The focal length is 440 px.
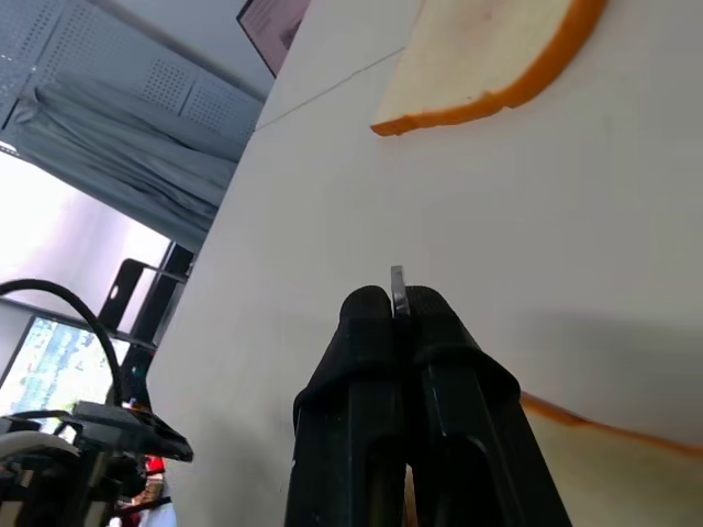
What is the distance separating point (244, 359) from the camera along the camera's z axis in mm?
332

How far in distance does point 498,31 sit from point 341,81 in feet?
0.73

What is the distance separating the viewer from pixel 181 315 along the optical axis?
0.56 meters

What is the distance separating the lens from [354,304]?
8.4cm

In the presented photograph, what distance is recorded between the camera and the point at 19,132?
3.965 ft

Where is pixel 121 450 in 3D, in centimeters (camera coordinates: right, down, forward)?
(-9.1, 7.6, 17.4)

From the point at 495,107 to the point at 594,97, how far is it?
4.4 centimetres

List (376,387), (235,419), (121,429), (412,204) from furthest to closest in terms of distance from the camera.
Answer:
(235,419)
(412,204)
(121,429)
(376,387)

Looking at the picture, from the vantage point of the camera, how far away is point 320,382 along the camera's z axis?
65 mm

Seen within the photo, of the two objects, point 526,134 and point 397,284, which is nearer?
point 397,284

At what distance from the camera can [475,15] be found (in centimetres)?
22.1

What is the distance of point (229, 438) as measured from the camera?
0.30m

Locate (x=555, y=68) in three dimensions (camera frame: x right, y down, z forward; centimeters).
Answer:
(8.5, -7.9, 17.6)

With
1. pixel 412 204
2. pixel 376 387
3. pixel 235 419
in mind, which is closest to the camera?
pixel 376 387

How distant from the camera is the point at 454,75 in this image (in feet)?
0.71

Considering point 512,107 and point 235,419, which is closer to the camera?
point 512,107

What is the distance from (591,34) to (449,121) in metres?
0.07

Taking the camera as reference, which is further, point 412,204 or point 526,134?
point 412,204

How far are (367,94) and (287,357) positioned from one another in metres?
0.21

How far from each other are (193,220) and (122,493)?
1.26 m

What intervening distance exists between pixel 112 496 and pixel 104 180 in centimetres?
129.4

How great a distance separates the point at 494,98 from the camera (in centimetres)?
18.9

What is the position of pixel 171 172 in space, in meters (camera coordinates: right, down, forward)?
(-0.534, -0.275, 1.322)
